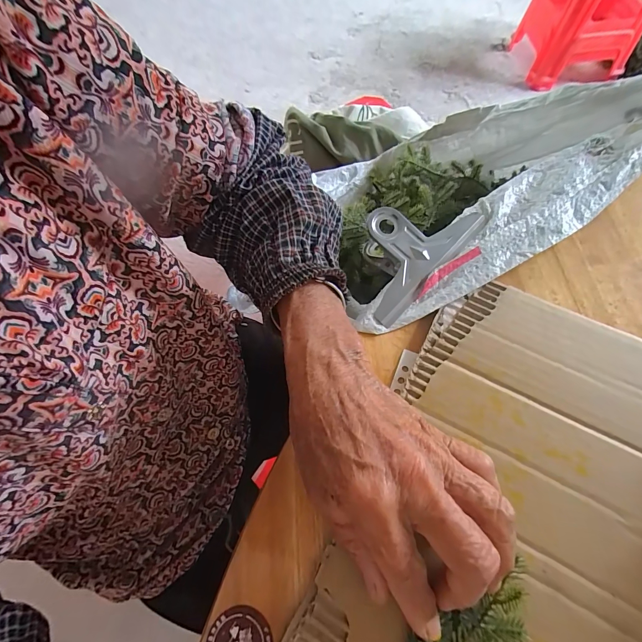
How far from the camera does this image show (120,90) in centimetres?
17.3

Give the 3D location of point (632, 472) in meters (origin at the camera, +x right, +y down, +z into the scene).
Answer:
(0.177, 0.086, 0.190)

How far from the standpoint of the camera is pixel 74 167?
6.16 inches

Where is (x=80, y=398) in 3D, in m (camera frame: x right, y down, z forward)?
(-0.135, 0.044, 0.187)

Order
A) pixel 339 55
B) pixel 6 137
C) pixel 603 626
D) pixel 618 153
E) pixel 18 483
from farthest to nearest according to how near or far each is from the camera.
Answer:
pixel 339 55 > pixel 618 153 > pixel 18 483 > pixel 603 626 > pixel 6 137

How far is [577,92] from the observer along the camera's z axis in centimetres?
34.6

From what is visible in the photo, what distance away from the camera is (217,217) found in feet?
0.84

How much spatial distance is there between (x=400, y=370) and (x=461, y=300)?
69 mm

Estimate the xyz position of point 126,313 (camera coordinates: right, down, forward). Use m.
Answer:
(-0.127, -0.005, 0.218)

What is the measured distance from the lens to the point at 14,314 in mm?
153

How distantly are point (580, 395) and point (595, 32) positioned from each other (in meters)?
1.75

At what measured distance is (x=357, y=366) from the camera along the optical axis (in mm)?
196

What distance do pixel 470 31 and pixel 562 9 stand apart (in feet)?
1.52

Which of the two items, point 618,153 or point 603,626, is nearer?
point 603,626

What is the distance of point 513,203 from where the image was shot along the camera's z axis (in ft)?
0.93

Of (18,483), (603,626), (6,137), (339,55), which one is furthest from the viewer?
(339,55)

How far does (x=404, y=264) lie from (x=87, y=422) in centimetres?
23.7

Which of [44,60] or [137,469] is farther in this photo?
[137,469]

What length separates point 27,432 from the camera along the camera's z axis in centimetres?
17.0

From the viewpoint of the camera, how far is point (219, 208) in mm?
255

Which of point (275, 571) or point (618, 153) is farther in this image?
point (618, 153)

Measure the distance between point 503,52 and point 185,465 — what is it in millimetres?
2024

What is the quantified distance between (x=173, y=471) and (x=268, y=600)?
0.19m
